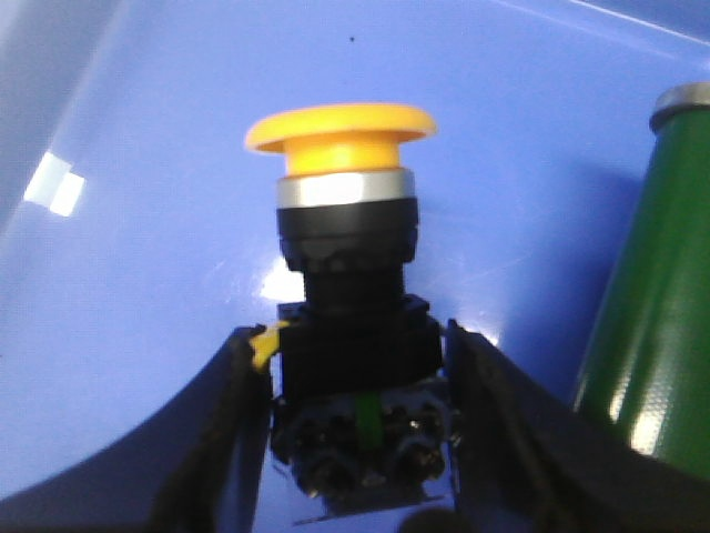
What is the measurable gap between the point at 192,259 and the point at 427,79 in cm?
10.3

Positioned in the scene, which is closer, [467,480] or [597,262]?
[467,480]

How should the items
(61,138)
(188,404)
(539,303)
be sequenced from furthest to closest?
(61,138) → (539,303) → (188,404)

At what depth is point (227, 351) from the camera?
0.348 feet

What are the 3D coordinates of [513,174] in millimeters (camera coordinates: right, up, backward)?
(53, 22, -183)

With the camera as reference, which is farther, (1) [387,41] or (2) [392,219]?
(1) [387,41]

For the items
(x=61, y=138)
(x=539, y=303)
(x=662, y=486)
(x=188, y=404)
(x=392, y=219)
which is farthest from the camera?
(x=61, y=138)

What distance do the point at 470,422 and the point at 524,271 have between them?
0.083 meters

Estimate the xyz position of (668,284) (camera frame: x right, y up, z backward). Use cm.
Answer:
(6.3, -0.9, -11.0)

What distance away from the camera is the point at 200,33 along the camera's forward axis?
20.2 cm

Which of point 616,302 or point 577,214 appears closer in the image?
point 616,302

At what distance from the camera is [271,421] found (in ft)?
0.380

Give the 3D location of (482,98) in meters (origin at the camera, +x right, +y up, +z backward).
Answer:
(0.044, 0.050, -0.189)

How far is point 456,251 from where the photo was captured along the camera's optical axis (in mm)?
181

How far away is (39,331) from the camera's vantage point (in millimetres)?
182

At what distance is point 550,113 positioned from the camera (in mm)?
185

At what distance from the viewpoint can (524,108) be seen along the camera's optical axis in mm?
186

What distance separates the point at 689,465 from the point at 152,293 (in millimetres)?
157

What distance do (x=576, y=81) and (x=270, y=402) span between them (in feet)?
0.478

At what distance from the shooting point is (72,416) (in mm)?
177

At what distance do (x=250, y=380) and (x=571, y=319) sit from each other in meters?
0.112

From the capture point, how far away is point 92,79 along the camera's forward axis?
0.645ft

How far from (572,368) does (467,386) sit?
0.256 ft
